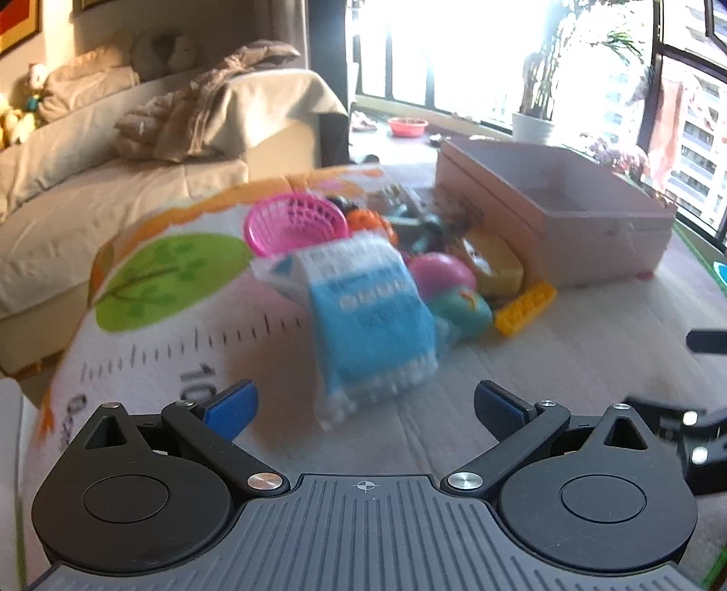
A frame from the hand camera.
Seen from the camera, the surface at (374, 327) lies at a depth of 160 mm.
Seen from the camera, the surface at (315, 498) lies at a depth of 56 mm.
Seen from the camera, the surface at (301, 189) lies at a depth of 374 mm.
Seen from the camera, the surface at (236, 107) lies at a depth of 676 mm.
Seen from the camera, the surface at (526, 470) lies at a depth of 60 mm.
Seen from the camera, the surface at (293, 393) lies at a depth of 174 mm.
